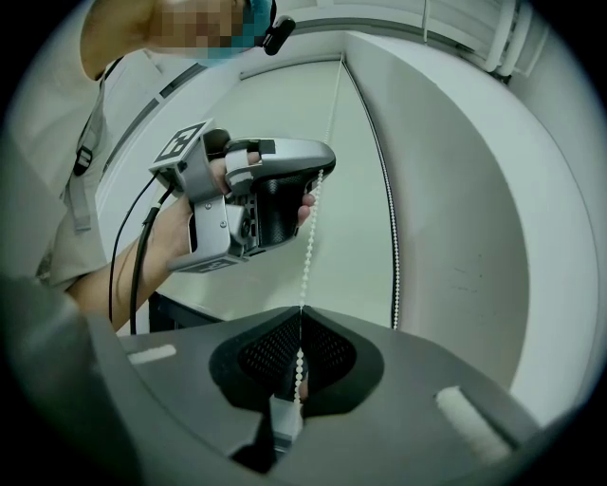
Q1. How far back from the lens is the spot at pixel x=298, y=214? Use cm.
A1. about 14.5 cm

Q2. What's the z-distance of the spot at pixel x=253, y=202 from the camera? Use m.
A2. about 0.142 m

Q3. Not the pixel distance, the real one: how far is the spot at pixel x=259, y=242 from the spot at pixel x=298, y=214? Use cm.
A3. about 4.9 cm

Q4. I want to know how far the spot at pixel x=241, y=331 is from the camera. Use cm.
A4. about 6.6 cm

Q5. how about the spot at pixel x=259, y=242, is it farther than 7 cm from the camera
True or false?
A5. true

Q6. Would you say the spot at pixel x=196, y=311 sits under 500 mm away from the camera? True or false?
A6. true

